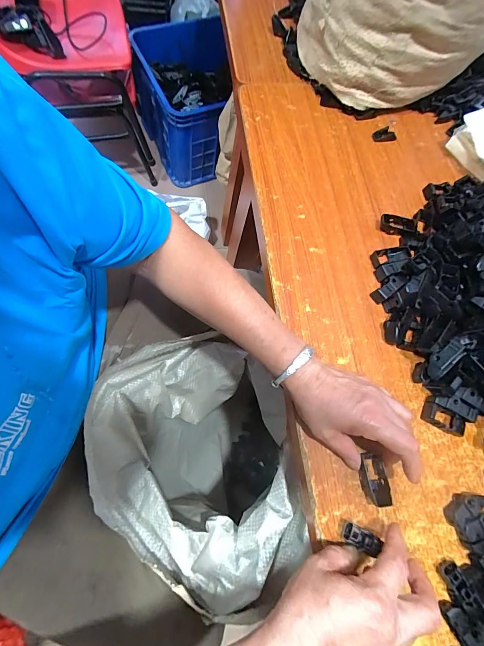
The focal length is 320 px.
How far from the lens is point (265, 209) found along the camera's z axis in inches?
18.17

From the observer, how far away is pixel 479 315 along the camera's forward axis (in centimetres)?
40.6

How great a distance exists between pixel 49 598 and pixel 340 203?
0.63 metres

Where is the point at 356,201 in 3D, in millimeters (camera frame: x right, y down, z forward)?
(175, -190, 492)

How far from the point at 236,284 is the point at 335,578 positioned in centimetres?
27.1

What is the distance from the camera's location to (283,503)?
42.5cm

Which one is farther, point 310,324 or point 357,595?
point 310,324

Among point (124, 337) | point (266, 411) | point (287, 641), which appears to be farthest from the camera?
point (266, 411)

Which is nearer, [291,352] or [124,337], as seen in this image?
[291,352]

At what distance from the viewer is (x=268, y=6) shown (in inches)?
22.87

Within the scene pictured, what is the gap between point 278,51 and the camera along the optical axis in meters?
0.57

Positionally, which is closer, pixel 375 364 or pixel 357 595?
pixel 357 595

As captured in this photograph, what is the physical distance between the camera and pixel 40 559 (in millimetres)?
364

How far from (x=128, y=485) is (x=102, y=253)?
33.7 cm

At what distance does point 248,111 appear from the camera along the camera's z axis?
50.9 cm

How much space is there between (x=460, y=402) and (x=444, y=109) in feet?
1.68

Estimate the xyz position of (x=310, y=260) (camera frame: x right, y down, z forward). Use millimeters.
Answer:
(95, -89, 448)

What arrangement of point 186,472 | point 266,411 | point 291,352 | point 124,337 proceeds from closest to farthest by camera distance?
point 291,352
point 124,337
point 266,411
point 186,472

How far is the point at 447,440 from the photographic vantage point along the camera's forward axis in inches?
15.87

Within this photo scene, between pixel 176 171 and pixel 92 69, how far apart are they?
17.31 inches

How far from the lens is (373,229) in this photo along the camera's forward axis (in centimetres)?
47.8

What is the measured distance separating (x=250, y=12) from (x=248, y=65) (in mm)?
161

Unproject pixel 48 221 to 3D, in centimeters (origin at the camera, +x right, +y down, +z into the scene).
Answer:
(-13.6, -7.1, 20.8)
